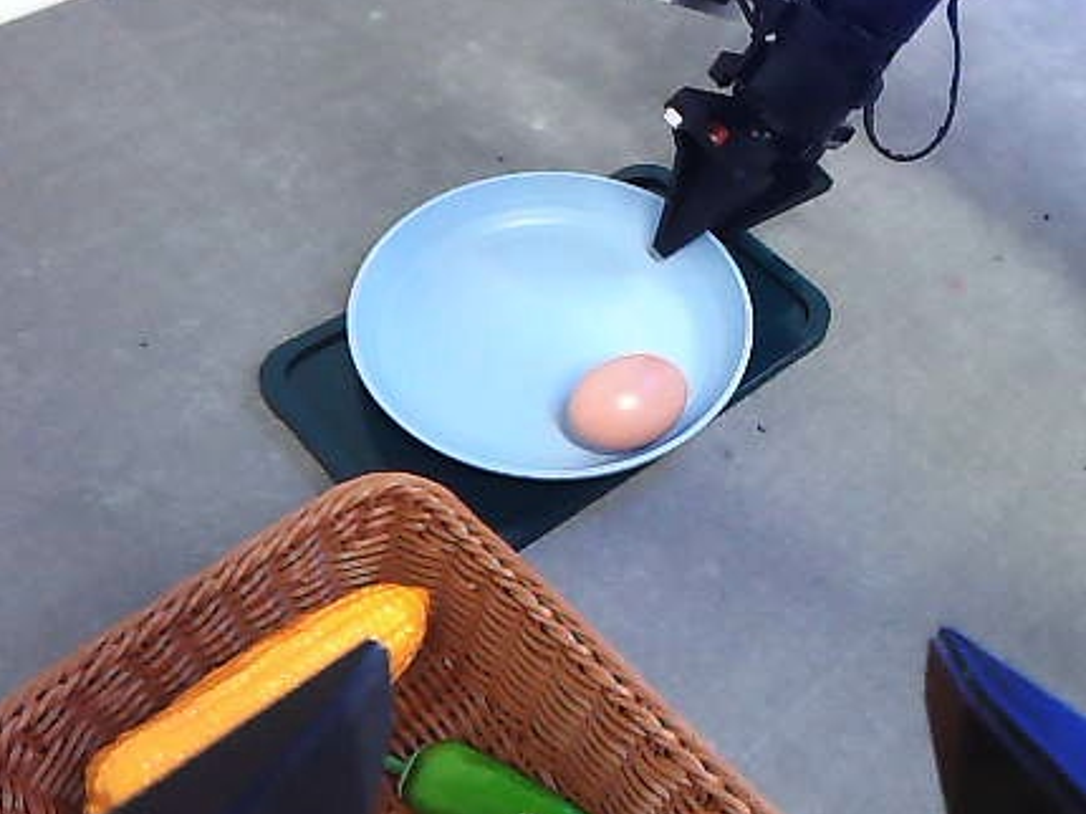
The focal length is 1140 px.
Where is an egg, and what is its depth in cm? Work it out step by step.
Position in the image: (630, 400)
Edge pixels: (566, 403), (685, 403)
Size in pixels = 685 - 566 = 119 px
True size ≈ 5.6 cm
Depth = focal length * true size / size in pixels = 1140 * 5.6 / 119 = 53.6 cm
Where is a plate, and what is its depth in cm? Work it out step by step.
Position in the image: (519, 281)
Edge pixels: (347, 326), (751, 326)
Size in pixels = 751 - 347 = 404 px
True size ≈ 20.3 cm
Depth = focal length * true size / size in pixels = 1140 * 20.3 / 404 = 57.3 cm
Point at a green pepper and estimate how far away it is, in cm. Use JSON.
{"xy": [460, 792], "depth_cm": 41.2}
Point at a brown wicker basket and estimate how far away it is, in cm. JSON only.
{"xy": [519, 678], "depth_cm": 45.3}
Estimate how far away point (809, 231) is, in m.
0.681
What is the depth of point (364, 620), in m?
0.442
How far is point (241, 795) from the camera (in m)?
0.090
